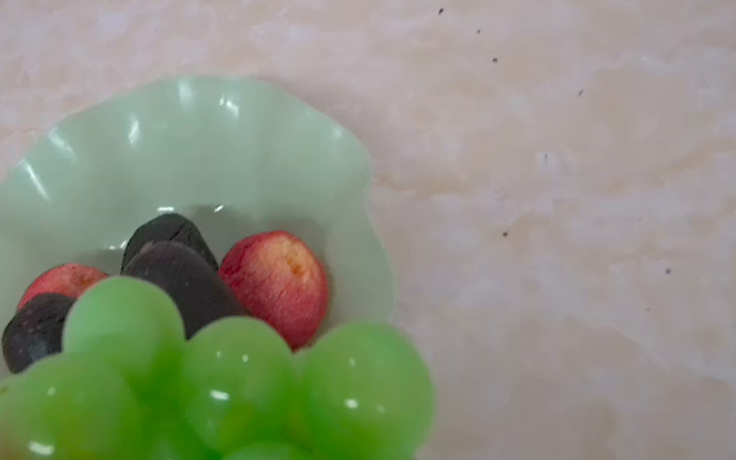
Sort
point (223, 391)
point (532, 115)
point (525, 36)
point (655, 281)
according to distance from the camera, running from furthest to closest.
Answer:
1. point (525, 36)
2. point (532, 115)
3. point (655, 281)
4. point (223, 391)

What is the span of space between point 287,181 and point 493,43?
0.548 ft

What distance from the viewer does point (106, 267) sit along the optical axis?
13.62 inches

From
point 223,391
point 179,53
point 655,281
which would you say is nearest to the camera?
point 223,391

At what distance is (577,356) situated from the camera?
0.314 meters

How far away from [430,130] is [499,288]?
101 mm

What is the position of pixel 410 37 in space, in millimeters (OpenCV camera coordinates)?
(24, -118, 426)

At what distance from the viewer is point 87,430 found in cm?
7.5

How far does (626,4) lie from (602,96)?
2.79 inches

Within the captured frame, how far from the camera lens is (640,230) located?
1.127ft

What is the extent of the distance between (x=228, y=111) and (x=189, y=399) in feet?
0.894

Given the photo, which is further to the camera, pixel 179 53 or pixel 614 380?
pixel 179 53

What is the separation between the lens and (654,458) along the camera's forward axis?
0.291 metres

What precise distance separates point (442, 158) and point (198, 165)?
5.47 inches

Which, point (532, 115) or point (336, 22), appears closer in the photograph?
point (532, 115)

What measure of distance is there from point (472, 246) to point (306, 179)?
9.3 cm

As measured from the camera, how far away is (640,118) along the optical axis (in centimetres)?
37.7

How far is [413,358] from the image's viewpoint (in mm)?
88

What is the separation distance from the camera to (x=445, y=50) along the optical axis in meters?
0.417

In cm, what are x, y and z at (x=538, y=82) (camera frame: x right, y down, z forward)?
(9.5, -8.1, 39.6)

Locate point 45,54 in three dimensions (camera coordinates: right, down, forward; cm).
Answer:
(-25.6, -13.0, 45.9)

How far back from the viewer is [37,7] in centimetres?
49.1

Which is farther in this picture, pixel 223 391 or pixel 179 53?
pixel 179 53
